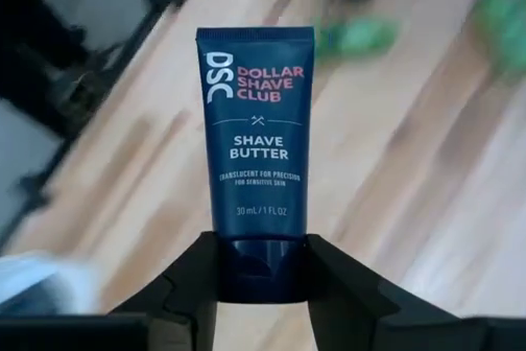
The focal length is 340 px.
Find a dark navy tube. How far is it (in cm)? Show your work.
Position in the image: (255, 59)
Edge pixels: (255, 28), (255, 302)
Size in pixels = 302 - 28 = 274 px
Real size ≈ 7.8 cm
Distance from the camera = focal length · real size / size in pixels = 340 · 7.8 / 274 = 9.7 cm
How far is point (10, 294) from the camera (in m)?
0.337
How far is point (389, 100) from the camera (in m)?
0.359
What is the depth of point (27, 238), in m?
0.410
